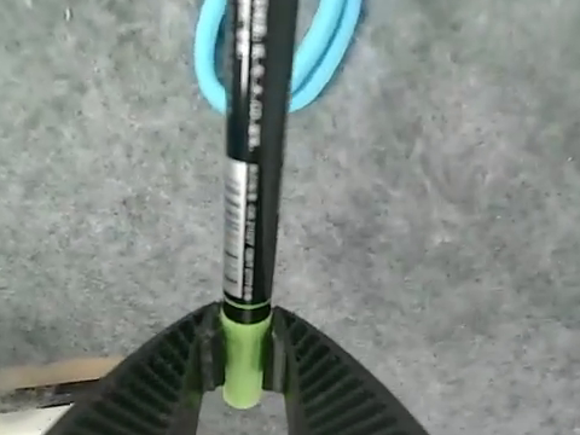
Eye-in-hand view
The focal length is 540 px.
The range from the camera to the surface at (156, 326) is 185 millimeters.
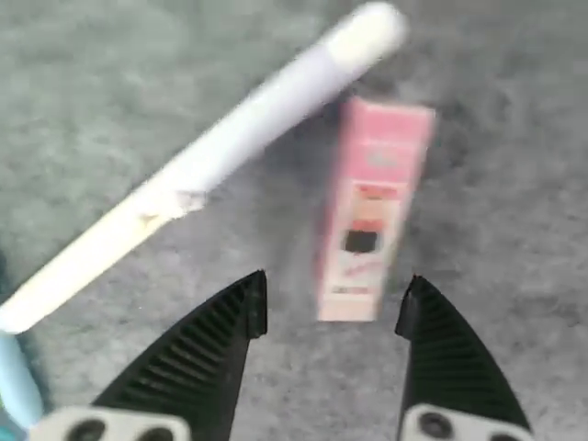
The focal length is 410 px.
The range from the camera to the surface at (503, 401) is 82 millimeters.
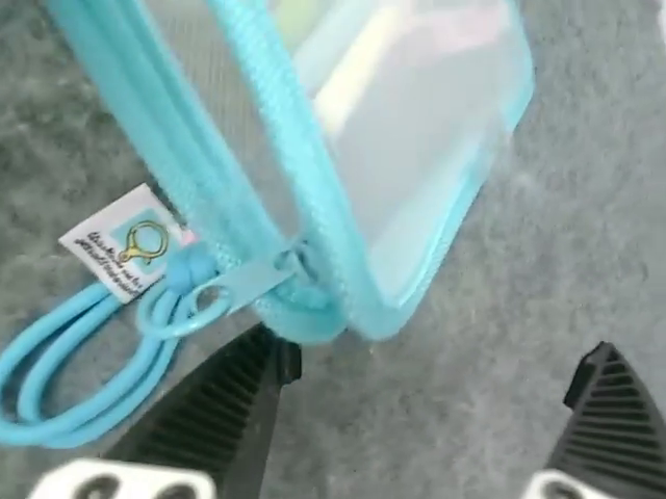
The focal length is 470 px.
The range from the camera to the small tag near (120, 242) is 154 millimeters.
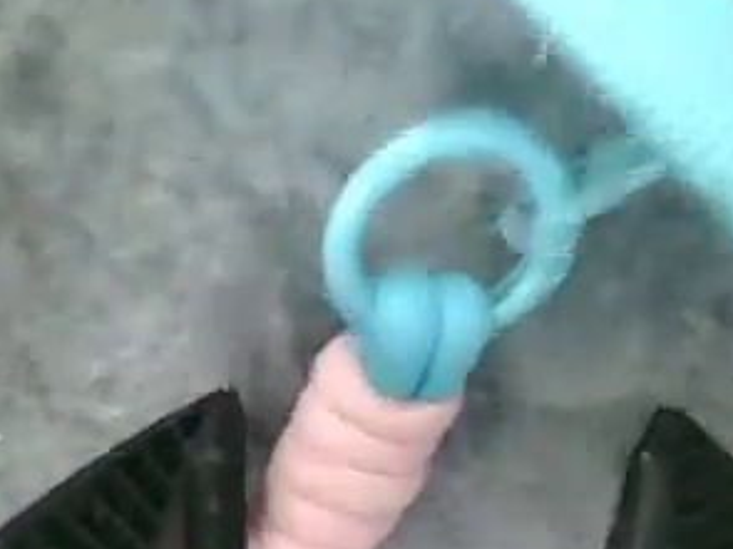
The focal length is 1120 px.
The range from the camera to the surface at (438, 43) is 105 millimeters.
